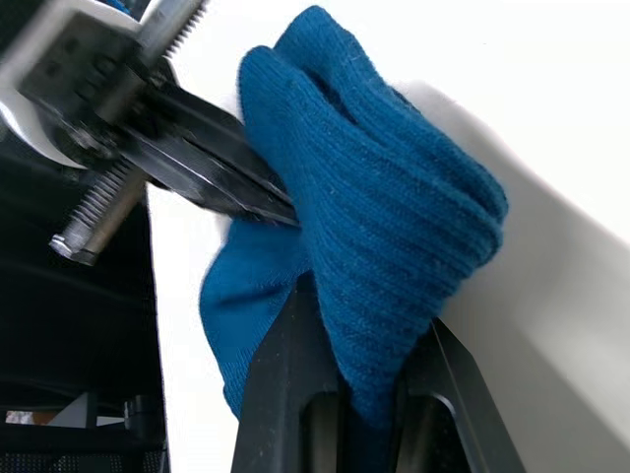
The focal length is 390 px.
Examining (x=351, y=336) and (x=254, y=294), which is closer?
(x=351, y=336)

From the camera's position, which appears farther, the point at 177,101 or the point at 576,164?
the point at 177,101

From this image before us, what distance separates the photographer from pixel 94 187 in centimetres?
14.0

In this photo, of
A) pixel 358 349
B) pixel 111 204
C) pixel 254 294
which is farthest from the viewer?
pixel 111 204

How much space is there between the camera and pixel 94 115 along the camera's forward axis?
0.373 ft

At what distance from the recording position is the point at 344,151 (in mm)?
61

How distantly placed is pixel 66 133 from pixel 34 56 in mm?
23

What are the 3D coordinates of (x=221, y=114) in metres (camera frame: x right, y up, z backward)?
(-0.028, 0.037, -0.116)

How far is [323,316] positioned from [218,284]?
2.23 inches

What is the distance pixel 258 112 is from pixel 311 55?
0.019 meters

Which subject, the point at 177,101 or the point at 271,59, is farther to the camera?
the point at 177,101

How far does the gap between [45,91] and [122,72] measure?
0.021 meters

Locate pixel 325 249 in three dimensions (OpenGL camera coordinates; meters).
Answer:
(0.002, -0.002, -0.061)

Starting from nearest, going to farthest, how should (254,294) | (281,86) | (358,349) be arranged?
(358,349), (281,86), (254,294)

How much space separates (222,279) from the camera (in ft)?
0.372

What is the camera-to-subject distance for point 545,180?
0.087m

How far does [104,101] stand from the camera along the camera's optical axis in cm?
11.4

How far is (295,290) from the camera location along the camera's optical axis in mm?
77

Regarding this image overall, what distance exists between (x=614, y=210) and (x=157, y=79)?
125 mm

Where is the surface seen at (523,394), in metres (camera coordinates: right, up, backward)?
(0.042, -0.031, -0.076)

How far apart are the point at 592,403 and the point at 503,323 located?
20mm

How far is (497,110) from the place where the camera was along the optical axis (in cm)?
10.1

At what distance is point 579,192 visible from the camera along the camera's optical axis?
82 millimetres
